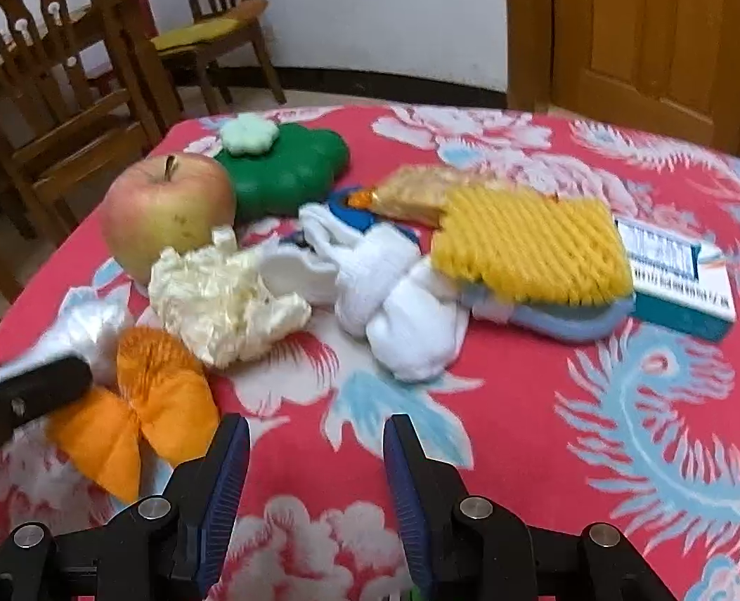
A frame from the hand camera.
How far would I have to move to get from the cream crumpled wrapper at (x=223, y=304) to the surface at (x=110, y=377) in a straight line? -> 6.4 cm
How far would I have to move to get from the red floral tablecloth at (x=575, y=395) to the blue-white carton at (x=681, y=281) in a straight line? -> 7.7 cm
How far would I have to move to get from the apple at (x=169, y=218) to the yellow brush at (x=533, y=247) in a straight line? -> 15.6 cm
How far would I have to move to get from the green box at (x=292, y=164) to the surface at (x=469, y=60) in a straight line? -> 139.9 cm
